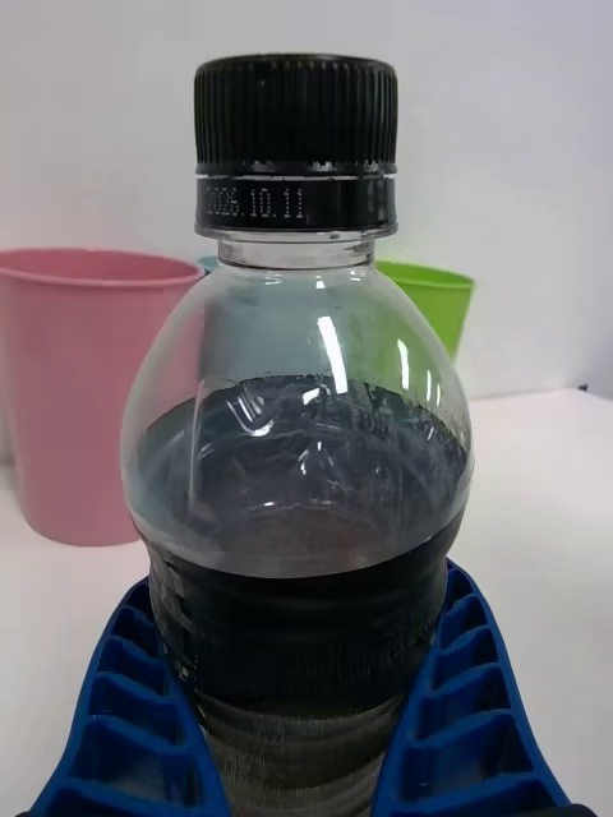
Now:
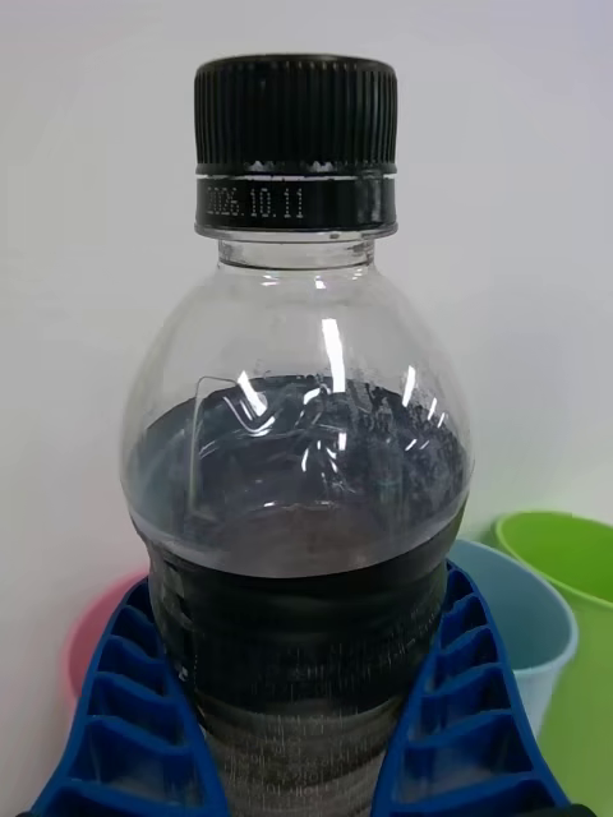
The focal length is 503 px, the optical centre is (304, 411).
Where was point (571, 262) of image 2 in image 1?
[384, 28]
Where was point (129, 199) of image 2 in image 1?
out of view
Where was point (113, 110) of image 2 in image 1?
out of view
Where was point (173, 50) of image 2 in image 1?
out of view
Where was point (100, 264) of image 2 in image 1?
out of view
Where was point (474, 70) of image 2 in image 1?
out of view
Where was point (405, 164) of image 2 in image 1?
out of view
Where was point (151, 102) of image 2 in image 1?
out of view
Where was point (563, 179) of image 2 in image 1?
out of view
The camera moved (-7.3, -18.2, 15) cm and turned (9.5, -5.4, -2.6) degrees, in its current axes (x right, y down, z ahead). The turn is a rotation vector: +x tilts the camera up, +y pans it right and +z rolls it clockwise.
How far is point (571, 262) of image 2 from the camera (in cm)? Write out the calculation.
Same point in image 1: (384, 28)
Lens distortion: small
Without the rotation = (384, 28) rotated by (-9.5, 5.4, 2.6) degrees = (437, 145)
Parallax in x = 437 − 571 = -134 px
Pixels from centre = 437 − 304 = 133 px
Depth = (focal length × move right − pixels from centre × move ahead) / parallax = (503 × (-7.3) − 133 × 15) / (-134) = (-3671.9 − 1995) / (-134) = -5666.9 / (-134) = 42.3 cm
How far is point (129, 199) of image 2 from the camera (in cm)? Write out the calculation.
Same point in image 1: out of view, so can't triangulate
Depth ≈ 29.3 cm
